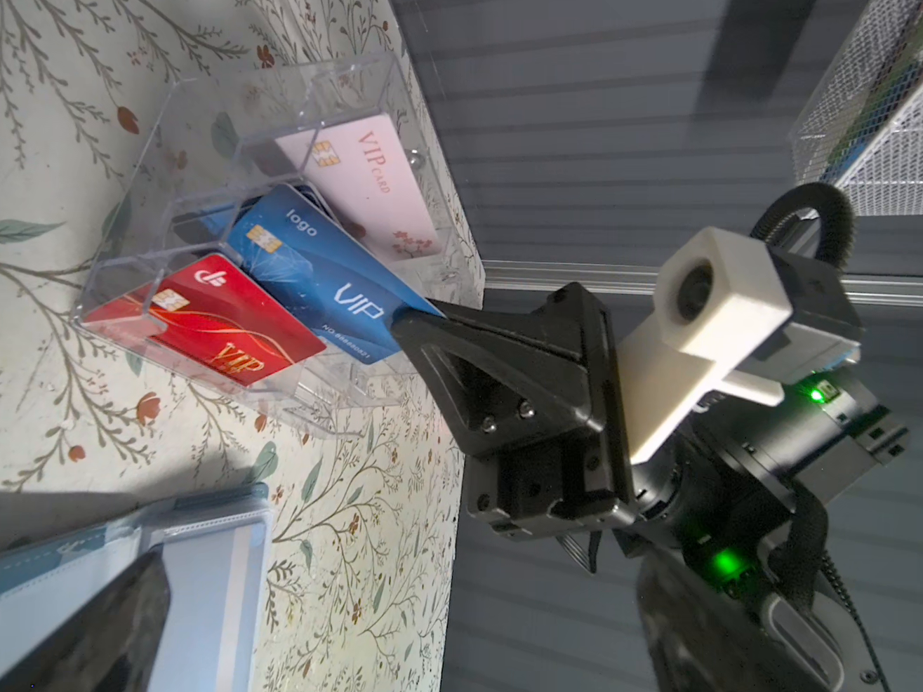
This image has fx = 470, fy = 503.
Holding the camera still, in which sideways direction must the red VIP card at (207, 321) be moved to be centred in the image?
right
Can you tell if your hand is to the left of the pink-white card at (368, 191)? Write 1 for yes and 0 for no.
0
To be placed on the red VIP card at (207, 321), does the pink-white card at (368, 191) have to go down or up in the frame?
down
